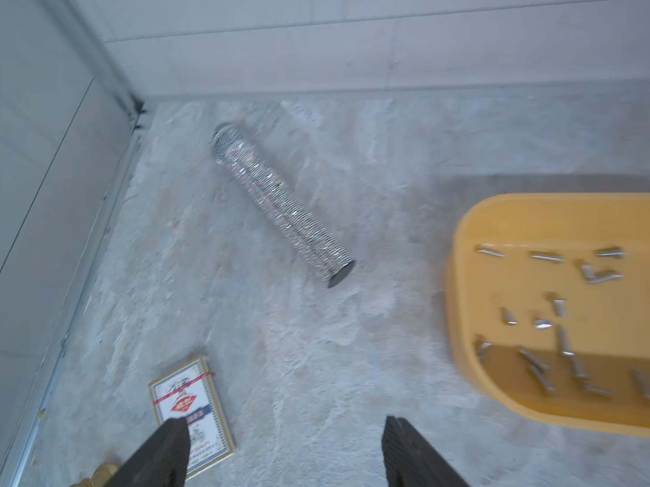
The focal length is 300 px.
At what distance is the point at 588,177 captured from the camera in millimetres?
337

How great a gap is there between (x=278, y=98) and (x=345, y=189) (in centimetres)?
16.7

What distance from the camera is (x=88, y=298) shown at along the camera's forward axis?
31.7cm

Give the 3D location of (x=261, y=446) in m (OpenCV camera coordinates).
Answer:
(-0.058, 0.171, 0.256)

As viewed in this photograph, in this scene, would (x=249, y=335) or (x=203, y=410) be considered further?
(x=249, y=335)

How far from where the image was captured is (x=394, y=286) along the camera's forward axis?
0.305 meters

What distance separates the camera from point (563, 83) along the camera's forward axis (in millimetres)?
385

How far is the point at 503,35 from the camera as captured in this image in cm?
37.3

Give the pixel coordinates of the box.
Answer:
(469,237)

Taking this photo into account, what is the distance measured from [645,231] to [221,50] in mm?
475

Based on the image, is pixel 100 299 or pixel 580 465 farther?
pixel 100 299

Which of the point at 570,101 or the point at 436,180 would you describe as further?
the point at 570,101

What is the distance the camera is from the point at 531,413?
0.208m

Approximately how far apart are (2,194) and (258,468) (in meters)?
0.373

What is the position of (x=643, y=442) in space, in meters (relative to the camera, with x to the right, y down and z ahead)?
(0.240, 0.142, 0.251)

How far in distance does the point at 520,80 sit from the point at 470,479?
0.403 metres

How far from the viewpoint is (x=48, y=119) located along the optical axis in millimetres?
327

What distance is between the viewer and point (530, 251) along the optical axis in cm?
30.6
